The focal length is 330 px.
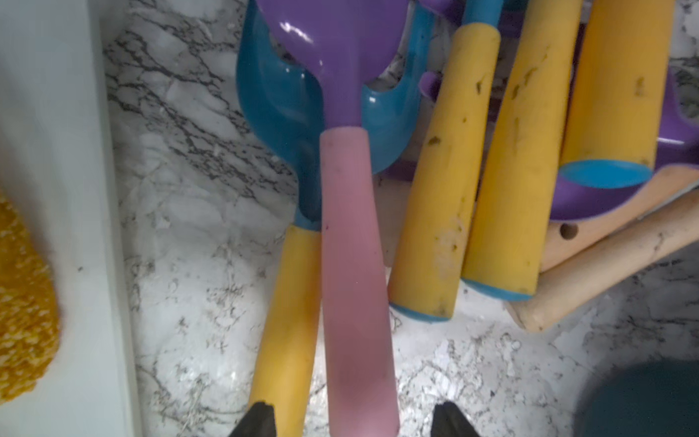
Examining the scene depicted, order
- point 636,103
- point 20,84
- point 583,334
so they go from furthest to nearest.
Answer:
point 583,334 → point 20,84 → point 636,103

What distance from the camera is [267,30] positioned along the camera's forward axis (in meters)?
0.12

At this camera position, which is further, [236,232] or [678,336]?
[678,336]

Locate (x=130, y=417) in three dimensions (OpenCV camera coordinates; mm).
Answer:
(-92, 78, 137)

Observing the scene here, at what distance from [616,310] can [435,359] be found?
0.299 ft

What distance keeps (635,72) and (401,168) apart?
3.09 inches

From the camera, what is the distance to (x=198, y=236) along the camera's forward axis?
0.453ft

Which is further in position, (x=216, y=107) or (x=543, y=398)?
(x=543, y=398)

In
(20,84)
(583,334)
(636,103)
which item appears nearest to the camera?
(636,103)

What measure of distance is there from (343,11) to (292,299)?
0.309ft

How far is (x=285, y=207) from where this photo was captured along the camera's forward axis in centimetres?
14.1

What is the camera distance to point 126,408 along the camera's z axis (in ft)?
0.45

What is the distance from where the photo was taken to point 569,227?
0.13 metres

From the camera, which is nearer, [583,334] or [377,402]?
[377,402]

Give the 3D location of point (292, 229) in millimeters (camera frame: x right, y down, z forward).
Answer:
(-21, 4, 123)

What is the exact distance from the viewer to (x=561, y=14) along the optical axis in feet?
0.37

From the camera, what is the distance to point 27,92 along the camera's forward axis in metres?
0.12

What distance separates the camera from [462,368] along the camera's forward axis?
156mm

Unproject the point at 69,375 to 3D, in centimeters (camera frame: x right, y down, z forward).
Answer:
(-11.6, 6.1, 13.5)

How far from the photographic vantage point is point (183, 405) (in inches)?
5.67

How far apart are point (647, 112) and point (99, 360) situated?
0.21 metres

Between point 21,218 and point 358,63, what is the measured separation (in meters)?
0.14

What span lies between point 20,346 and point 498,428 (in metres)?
0.20
